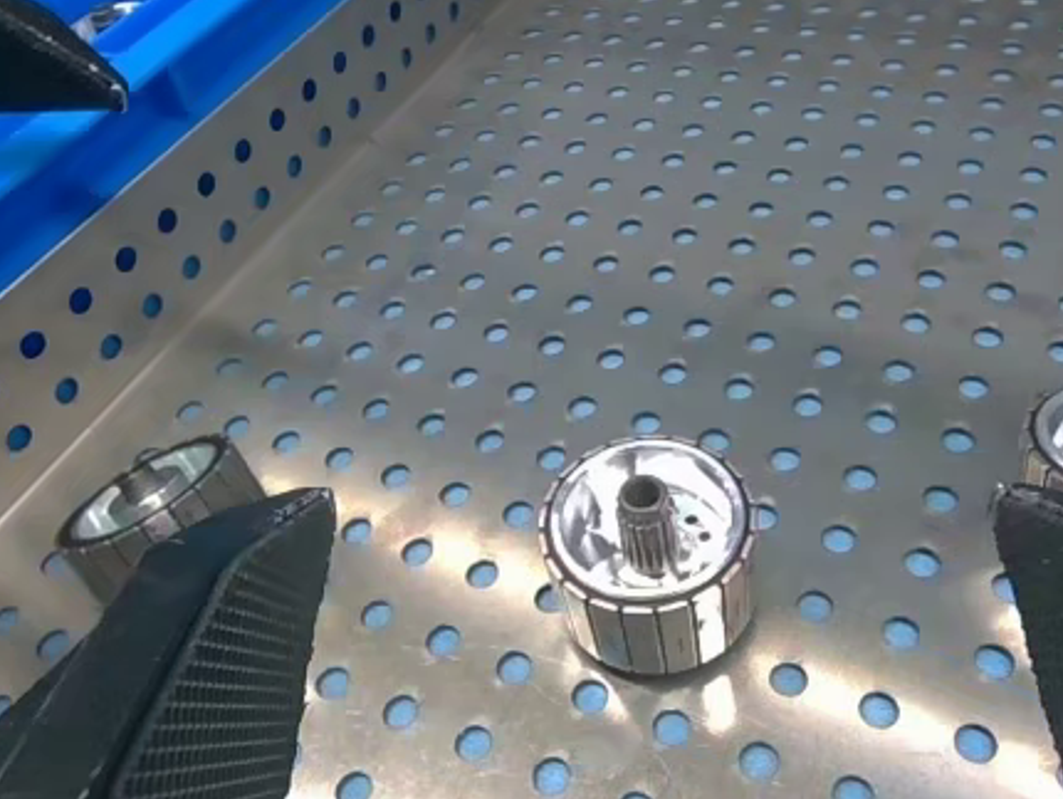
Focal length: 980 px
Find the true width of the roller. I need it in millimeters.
37mm

